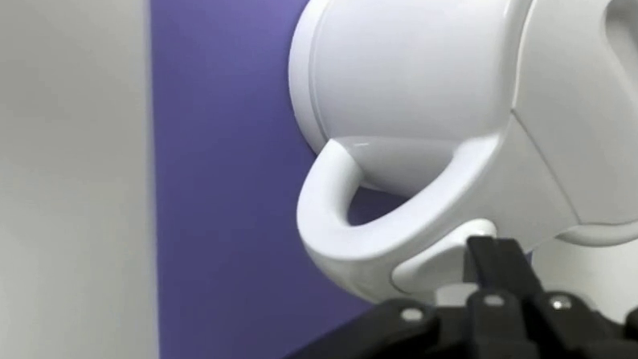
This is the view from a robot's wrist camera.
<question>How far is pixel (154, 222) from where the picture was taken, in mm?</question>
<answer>319 mm</answer>
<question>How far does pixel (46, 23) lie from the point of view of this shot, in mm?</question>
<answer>291 mm</answer>
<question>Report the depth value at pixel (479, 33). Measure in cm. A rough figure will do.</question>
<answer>18 cm</answer>
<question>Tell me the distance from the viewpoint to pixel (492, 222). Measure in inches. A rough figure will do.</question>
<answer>7 in</answer>
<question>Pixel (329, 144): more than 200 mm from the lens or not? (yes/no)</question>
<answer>yes</answer>
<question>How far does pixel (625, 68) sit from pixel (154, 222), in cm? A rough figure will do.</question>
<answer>24 cm</answer>
